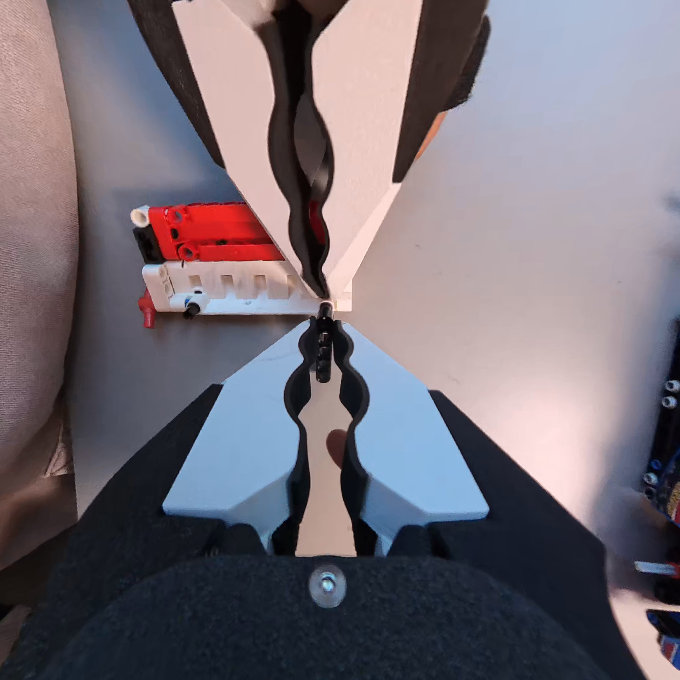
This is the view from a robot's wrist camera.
The z-distance from the camera to the spot at <634, 312> is 161 millimetres.
Seen from the camera, the spot at <178, 70> lies at a depth of 97 millimetres.
From the viewpoint of this photo, the spot at <87, 526> is 58 millimetres away.
The estimated distance from the spot at <662, 341> to the spot at <654, 602> is 147 millimetres.
The vector from the spot at <87, 526> to the spot at <119, 508> has a length of 5 millimetres.
